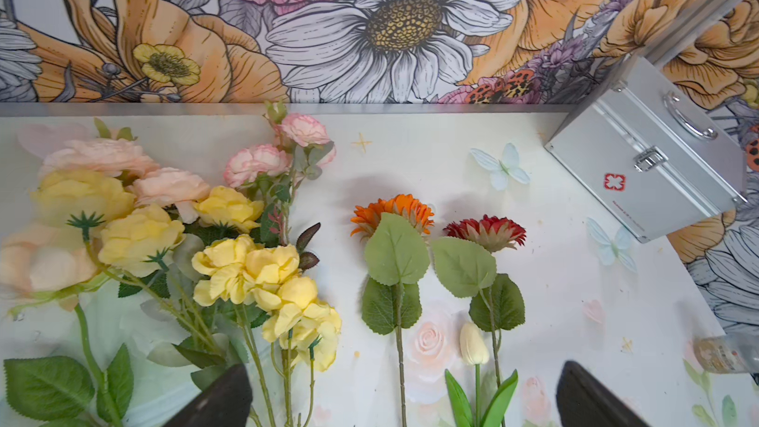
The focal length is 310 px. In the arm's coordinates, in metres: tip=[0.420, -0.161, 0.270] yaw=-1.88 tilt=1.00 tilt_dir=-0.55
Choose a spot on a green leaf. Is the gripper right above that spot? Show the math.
Green leaf: at (49, 383)
Spot straight below the gripper: (316, 383)
Gap right in the image ≈ -0.199 m
Gap up in the image ≈ 0.001 m
Image right, in the arm's axes = (cos(yaw), sin(yaw)) = (cos(-1.88), sin(-1.88)) = (-0.304, -0.953)
Image up, in the arm's axes = (-sin(yaw), cos(yaw)) = (0.953, -0.304)
Move = gap right · image right + gap up · image up = -0.199 · (-0.304, -0.953) + 0.001 · (0.953, -0.304) = (0.061, 0.189) m
Target = tip + move = (0.420, -0.161) + (0.061, 0.189) = (0.481, 0.028) m
Distance to move = √(0.061² + 0.189²) = 0.199 m
Lined up (within 0.02 m)? 0.199 ≥ 0.02, so no
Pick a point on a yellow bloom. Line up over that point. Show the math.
Yellow bloom: at (142, 234)
Spot straight below the gripper: (316, 383)
Gap right in the image ≈ -0.154 m
Gap up in the image ≈ 0.099 m
Image right, in the arm's axes = (cos(yaw), sin(yaw)) = (cos(-1.88), sin(-1.88)) = (-0.304, -0.953)
Image up, in the arm's axes = (-sin(yaw), cos(yaw)) = (0.953, -0.304)
Move = gap right · image right + gap up · image up = -0.154 · (-0.304, -0.953) + 0.099 · (0.953, -0.304) = (0.141, 0.117) m
Target = tip + move = (0.420, -0.161) + (0.141, 0.117) = (0.561, -0.044) m
Distance to move = √(0.141² + 0.117²) = 0.183 m
Lined up to begin with (within 0.02 m)? 0.183 ≥ 0.02, so no
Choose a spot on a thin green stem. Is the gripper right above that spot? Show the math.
Thin green stem: at (105, 395)
Spot straight below the gripper: (316, 383)
Gap right in the image ≈ -0.164 m
Gap up in the image ≈ -0.007 m
Image right, in the arm's axes = (cos(yaw), sin(yaw)) = (cos(-1.88), sin(-1.88)) = (-0.304, -0.953)
Image up, in the arm's axes = (-sin(yaw), cos(yaw)) = (0.953, -0.304)
Move = gap right · image right + gap up · image up = -0.164 · (-0.304, -0.953) + (-0.007) · (0.953, -0.304) = (0.043, 0.158) m
Target = tip + move = (0.420, -0.161) + (0.043, 0.158) = (0.463, -0.003) m
Distance to move = √(0.043² + 0.158²) = 0.164 m
Lined up (within 0.02 m)? 0.164 ≥ 0.02, so no
